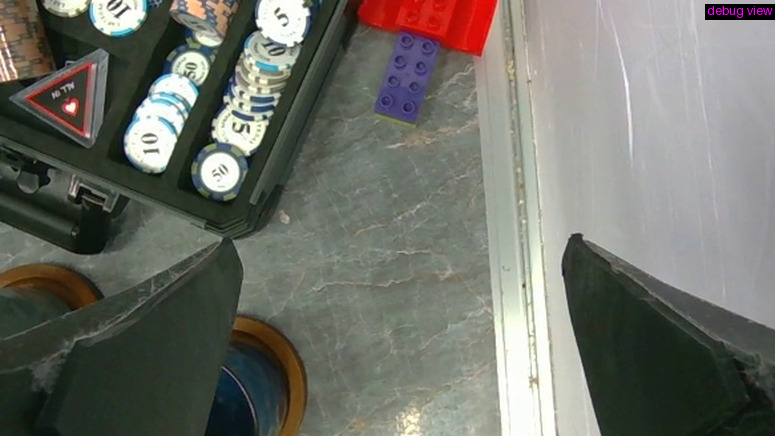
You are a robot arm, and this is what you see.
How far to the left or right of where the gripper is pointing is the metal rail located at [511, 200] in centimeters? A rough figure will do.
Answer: right by 8
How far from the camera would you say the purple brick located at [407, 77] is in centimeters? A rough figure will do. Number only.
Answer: 42
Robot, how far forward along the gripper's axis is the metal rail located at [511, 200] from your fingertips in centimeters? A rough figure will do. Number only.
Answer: 18
